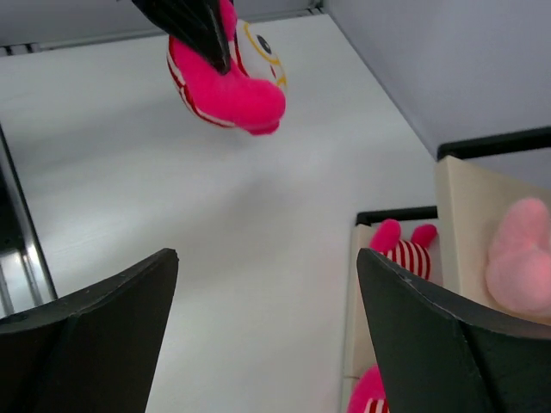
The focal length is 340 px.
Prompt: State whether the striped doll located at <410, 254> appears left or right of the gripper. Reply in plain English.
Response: Right for the striped doll located at <410, 254>.

